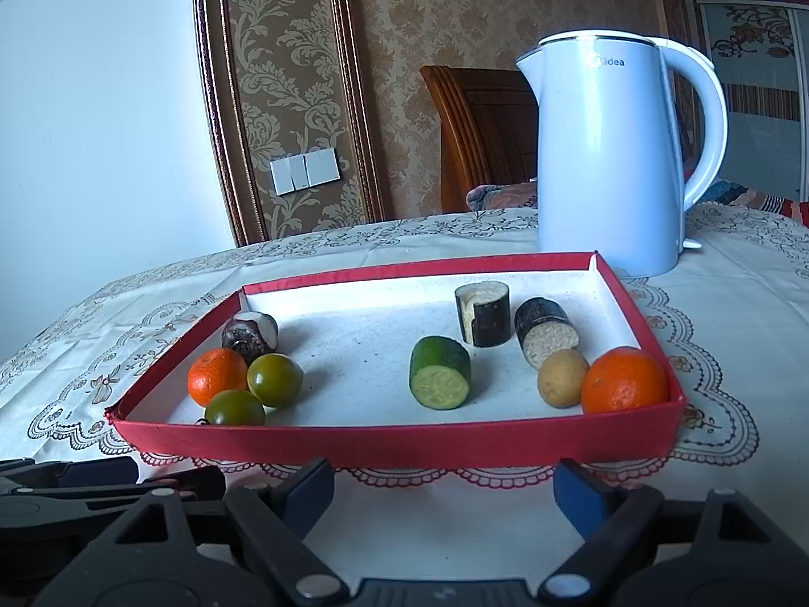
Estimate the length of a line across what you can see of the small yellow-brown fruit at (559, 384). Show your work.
Real span ~ 3.1 cm
Edges: (553, 407), (569, 349)
Span in the image = sqrt((569 - 553)**2 + (407 - 349)**2) = 60 px
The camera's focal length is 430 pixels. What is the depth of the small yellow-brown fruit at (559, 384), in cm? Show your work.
Distance from the camera = focal length * real span / span in the image = 430 * 3.1 / 60 = 22.2 cm
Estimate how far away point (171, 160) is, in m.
0.789
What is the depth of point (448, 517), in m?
0.170
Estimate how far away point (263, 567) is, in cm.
6.2
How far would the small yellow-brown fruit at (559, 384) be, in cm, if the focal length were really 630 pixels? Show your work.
Distance from the camera = focal length * real span / span in the image = 630 * 3.1 / 60 = 32.5 cm
